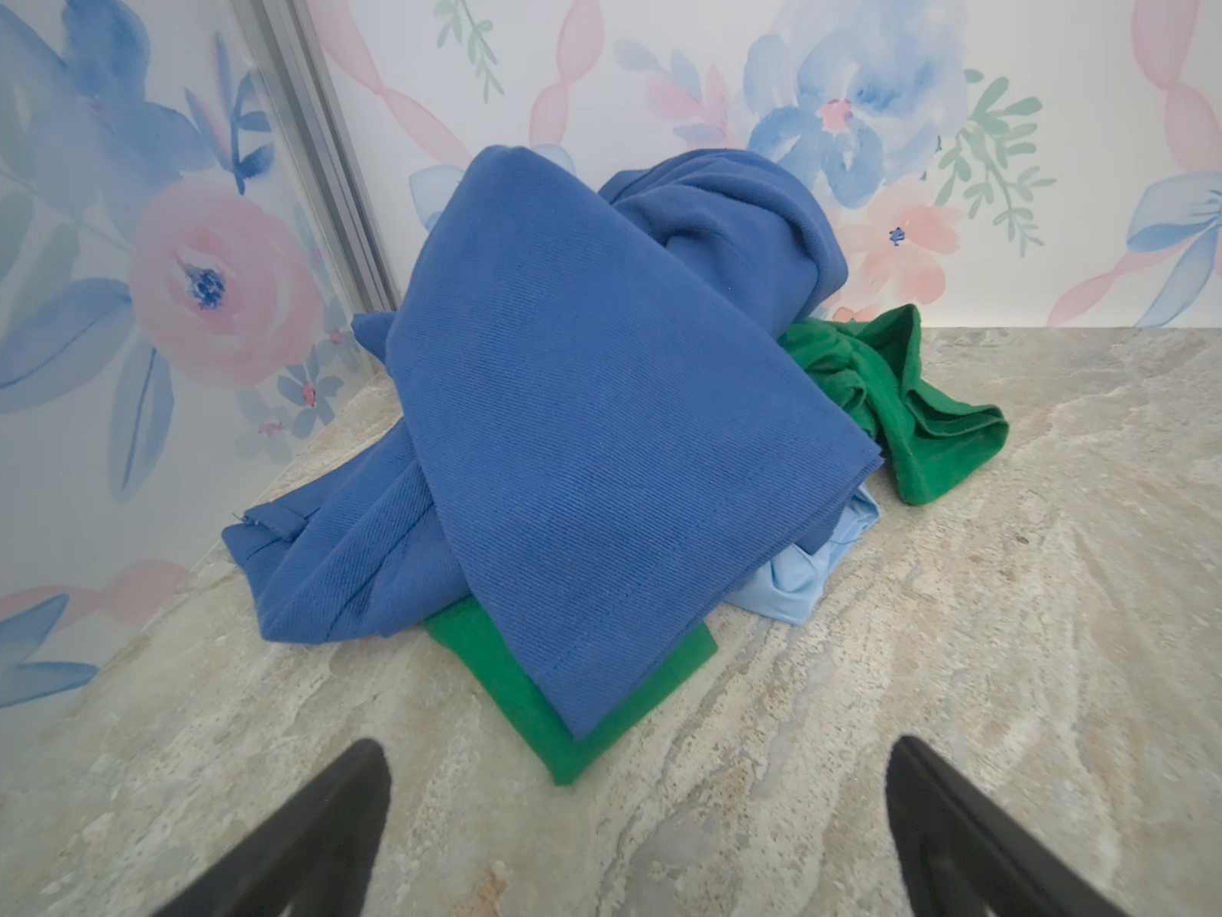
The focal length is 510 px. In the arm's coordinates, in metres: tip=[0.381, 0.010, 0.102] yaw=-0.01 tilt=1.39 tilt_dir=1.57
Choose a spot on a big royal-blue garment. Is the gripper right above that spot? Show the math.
Big royal-blue garment: at (591, 413)
Where the gripper would land: below the image
Offset right in the image ≈ -0.016 m
Offset up in the image ≈ 0.125 m
Image right, in the arm's axes = (cos(yaw), sin(yaw)) = (cos(-0.01), sin(-0.01)) = (1.000, -0.010)
Image up, in the arm's axes = (-sin(yaw), cos(yaw)) = (0.010, 1.000)
Move = offset right * image right + offset up * image up = -0.016 * (1.000, -0.010) + 0.125 * (0.010, 1.000) = (-0.015, 0.125) m
New position = tip + move = (0.381, 0.010) + (-0.015, 0.125) = (0.366, 0.135) m
Length of the move = sqrt((-0.015)^2 + 0.125^2) = 0.126 m
Lined up (within 0.02 m)? 0.126 >= 0.02, so no
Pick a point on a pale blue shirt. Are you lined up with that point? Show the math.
Pale blue shirt: at (812, 576)
Where the gripper would land: below the image
Offset right in the image ≈ 0.071 m
Offset up in the image ≈ 0.103 m
Image right, in the arm's axes = (cos(yaw), sin(yaw)) = (cos(-0.01), sin(-0.01)) = (1.000, -0.010)
Image up, in the arm's axes = (-sin(yaw), cos(yaw)) = (0.010, 1.000)
Move = offset right * image right + offset up * image up = 0.071 * (1.000, -0.010) + 0.103 * (0.010, 1.000) = (0.072, 0.102) m
New position = tip + move = (0.381, 0.010) + (0.072, 0.102) = (0.453, 0.112) m
Length of the move = sqrt(0.072^2 + 0.102^2) = 0.125 m
Lined up (within 0.02 m)? 0.125 >= 0.02, so no
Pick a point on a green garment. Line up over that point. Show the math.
Green garment: at (928, 432)
Where the gripper would land: below the image
Offset right in the image ≈ 0.158 m
Offset up in the image ≈ 0.189 m
Image right, in the arm's axes = (cos(yaw), sin(yaw)) = (cos(-0.01), sin(-0.01)) = (1.000, -0.010)
Image up, in the arm's axes = (-sin(yaw), cos(yaw)) = (0.010, 1.000)
Move = offset right * image right + offset up * image up = 0.158 * (1.000, -0.010) + 0.189 * (0.010, 1.000) = (0.160, 0.187) m
New position = tip + move = (0.381, 0.010) + (0.160, 0.187) = (0.541, 0.197) m
Length of the move = sqrt(0.160^2 + 0.187^2) = 0.246 m
Lined up before moving (within 0.02 m)? 0.246 >= 0.02, so no
